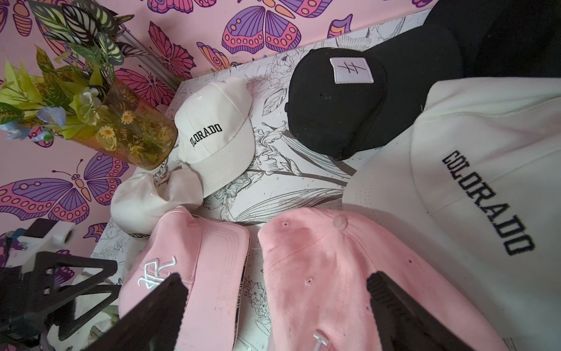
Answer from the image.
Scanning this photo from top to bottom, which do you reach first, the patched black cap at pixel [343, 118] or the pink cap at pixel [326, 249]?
the patched black cap
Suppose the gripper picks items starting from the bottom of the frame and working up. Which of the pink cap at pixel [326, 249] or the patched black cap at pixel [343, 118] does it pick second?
the patched black cap
